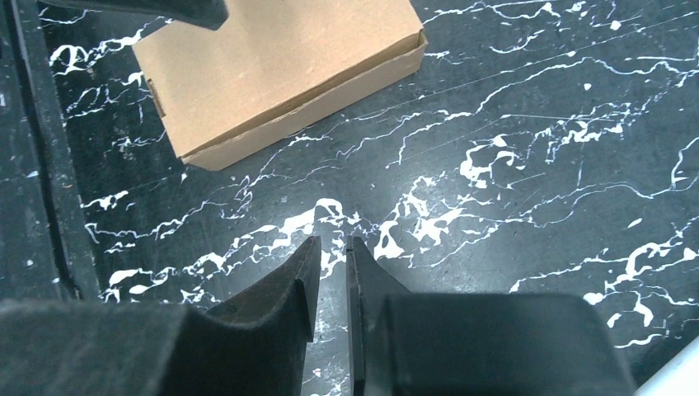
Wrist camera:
what's the side-to-side gap from the fingers to the brown corrugated cardboard box @ [248, 80]
The side-to-side move that centers the gripper on the brown corrugated cardboard box @ [248, 80] is 2.3 in to the left.
Robot, how far forward along the gripper's axis is the brown corrugated cardboard box @ [248, 80] from your fingertips?
Moving straight along its axis, the tool tip reaches the level of the brown corrugated cardboard box @ [248, 80] after 5.1 in.
